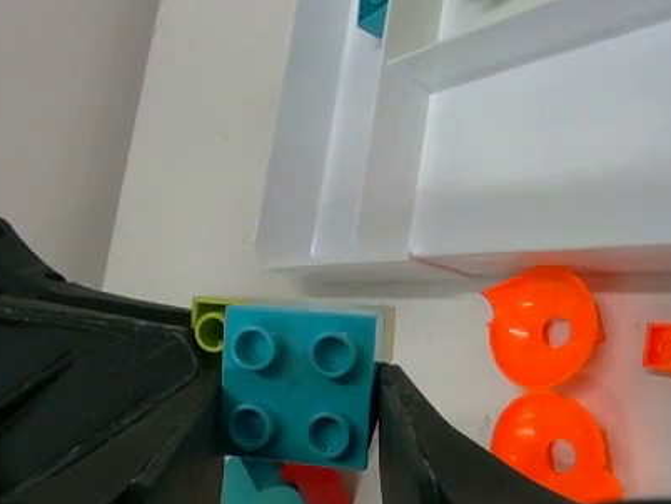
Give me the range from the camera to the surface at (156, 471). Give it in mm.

The camera is 86 mm from the surface at (156, 471).

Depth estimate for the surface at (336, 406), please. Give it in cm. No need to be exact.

13 cm or so.

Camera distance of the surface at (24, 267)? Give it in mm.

The camera is 200 mm from the surface at (24, 267).

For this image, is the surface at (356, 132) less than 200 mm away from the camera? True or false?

false

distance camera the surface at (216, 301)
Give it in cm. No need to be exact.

Close to 15 cm.

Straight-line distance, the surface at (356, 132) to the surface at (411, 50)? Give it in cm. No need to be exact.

7 cm

